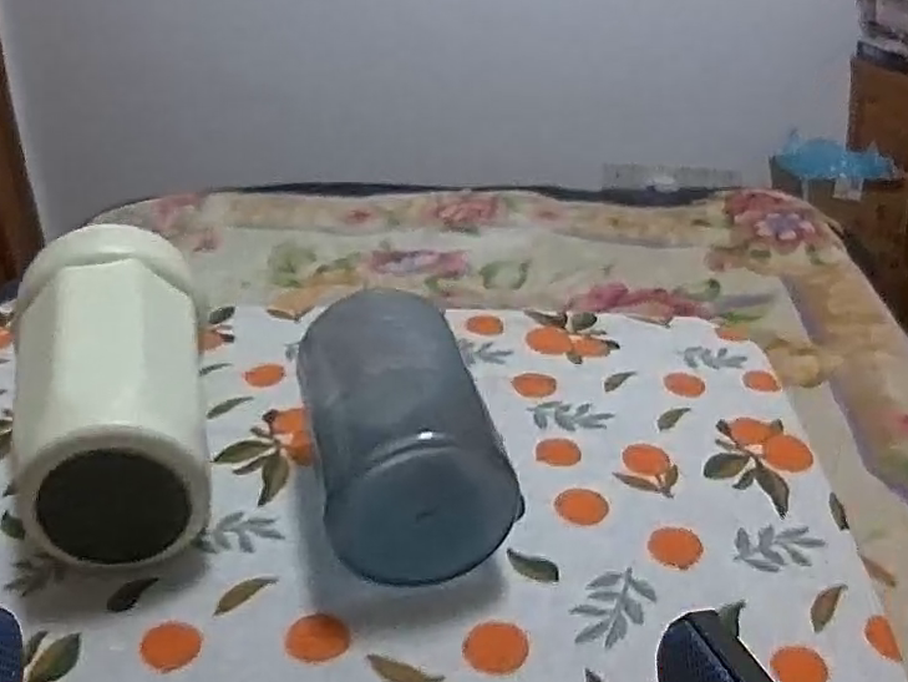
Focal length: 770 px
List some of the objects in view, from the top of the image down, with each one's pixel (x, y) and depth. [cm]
- blue plastic bag: [815, 158], 161.4 cm
- clear plastic bottle: [421, 486], 23.0 cm

